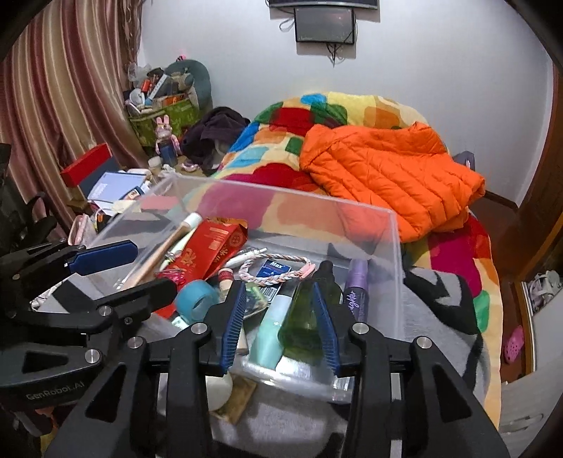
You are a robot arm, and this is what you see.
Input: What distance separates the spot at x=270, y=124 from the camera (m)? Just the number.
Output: 0.709
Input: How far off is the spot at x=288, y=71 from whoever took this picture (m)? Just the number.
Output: 1.283
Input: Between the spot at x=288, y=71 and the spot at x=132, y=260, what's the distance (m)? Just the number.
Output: 1.683
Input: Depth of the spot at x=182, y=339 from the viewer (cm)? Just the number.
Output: 7.0
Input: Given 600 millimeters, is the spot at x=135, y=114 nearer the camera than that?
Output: no
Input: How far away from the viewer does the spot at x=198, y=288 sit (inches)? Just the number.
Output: 6.5
